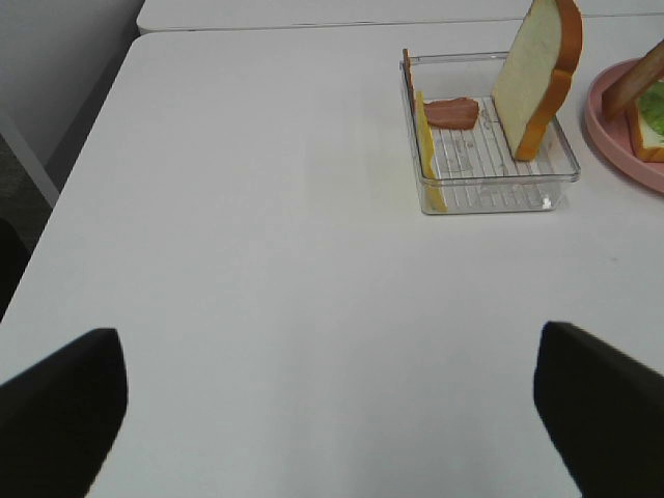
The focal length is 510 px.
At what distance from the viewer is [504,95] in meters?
0.537

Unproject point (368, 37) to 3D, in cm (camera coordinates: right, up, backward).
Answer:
(5.1, 24.5, -66.9)

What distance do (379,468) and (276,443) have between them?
69 mm

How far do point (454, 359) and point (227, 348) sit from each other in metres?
0.169

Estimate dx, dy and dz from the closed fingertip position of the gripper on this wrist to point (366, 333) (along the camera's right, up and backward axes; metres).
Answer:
(0.028, -0.051, -0.272)

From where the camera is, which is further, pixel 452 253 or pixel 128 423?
pixel 452 253

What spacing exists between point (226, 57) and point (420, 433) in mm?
505

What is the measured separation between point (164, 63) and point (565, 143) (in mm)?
475

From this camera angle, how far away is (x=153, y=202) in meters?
0.491

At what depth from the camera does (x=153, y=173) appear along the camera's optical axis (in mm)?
518

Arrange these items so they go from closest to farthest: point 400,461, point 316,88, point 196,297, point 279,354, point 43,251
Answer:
point 400,461
point 279,354
point 196,297
point 43,251
point 316,88

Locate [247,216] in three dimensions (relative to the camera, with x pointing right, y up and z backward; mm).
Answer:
(-77, 9, -476)

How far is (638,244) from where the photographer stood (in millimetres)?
439

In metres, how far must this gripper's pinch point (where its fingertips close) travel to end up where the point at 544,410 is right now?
0.050

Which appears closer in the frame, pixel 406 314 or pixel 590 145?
pixel 406 314

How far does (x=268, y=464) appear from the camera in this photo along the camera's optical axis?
13.12 inches

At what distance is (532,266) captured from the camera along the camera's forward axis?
428 mm

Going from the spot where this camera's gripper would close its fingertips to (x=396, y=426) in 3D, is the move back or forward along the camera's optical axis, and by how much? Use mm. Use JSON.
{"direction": "forward", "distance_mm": 225}

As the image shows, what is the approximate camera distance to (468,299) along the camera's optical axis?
409 mm

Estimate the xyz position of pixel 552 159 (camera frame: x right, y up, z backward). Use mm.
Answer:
(208, 63, -482)

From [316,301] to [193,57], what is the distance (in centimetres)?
40.0

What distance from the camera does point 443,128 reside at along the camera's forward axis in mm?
546

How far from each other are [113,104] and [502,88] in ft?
1.427

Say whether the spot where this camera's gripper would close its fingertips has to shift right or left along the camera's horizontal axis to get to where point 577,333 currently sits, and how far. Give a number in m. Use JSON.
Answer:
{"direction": "right", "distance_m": 0.053}

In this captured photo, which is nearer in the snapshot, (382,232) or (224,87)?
(382,232)

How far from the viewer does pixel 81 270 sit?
0.443m

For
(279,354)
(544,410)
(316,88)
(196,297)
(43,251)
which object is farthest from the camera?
(316,88)
